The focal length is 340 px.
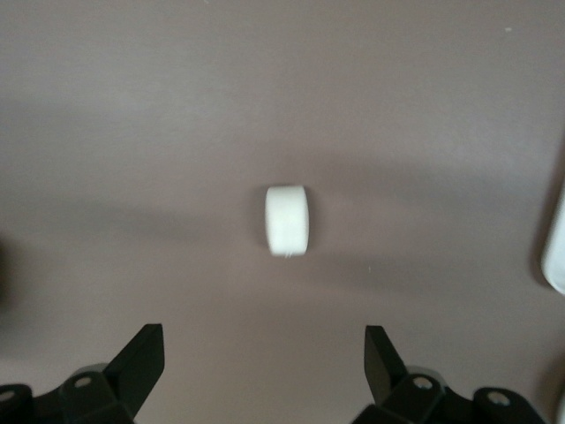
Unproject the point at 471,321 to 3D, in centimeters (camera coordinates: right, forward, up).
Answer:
(19.4, 35.3, -11.0)

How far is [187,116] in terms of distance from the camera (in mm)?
311

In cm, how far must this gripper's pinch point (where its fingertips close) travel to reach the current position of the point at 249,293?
18.7

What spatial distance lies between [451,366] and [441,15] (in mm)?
345

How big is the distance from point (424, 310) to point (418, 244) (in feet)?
0.237

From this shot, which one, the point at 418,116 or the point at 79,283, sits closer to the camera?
the point at 418,116

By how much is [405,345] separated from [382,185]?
174 mm

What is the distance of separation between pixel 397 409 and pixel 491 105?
30.9 cm

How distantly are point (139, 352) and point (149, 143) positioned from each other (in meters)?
0.236

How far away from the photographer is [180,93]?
30.7cm

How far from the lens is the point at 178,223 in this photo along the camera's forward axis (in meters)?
0.334

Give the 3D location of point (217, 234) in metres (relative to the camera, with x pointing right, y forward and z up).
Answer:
(-0.066, 0.336, -0.018)

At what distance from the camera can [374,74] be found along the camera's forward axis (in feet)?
0.993

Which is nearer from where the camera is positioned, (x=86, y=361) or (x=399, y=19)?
(x=399, y=19)

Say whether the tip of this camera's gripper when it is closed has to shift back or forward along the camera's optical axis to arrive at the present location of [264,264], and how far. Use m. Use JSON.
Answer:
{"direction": "forward", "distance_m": 0.178}

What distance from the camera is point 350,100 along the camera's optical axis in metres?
0.308

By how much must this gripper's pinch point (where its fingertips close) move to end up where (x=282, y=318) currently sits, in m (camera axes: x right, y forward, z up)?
(0.008, 0.190, -0.044)

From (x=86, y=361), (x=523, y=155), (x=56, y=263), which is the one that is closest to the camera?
(x=523, y=155)

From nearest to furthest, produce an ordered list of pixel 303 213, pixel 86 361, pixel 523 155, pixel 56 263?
pixel 303 213, pixel 523 155, pixel 56 263, pixel 86 361

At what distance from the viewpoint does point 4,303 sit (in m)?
0.354

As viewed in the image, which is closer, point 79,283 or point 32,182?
point 32,182

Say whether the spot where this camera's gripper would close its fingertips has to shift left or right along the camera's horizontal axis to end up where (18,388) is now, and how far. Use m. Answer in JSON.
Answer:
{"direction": "left", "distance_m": 0.068}

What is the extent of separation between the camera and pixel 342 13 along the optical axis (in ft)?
0.958

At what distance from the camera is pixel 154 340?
142 millimetres

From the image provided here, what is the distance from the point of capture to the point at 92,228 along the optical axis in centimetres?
33.5

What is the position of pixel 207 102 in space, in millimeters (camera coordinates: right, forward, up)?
(-70, 309, 103)

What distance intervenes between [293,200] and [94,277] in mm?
222
